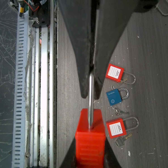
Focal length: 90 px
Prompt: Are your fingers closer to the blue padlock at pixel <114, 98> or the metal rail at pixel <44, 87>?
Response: The blue padlock.

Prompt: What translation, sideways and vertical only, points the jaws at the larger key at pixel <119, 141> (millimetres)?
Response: Right by 86 mm, down by 166 mm.

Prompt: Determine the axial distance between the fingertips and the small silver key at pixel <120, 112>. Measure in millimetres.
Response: Roughly 147 mm.

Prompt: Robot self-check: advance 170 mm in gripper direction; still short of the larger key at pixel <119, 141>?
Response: No.

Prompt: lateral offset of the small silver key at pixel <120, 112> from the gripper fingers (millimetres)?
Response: Right by 92 mm.

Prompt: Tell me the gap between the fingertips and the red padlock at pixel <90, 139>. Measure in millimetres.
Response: Roughly 35 mm.

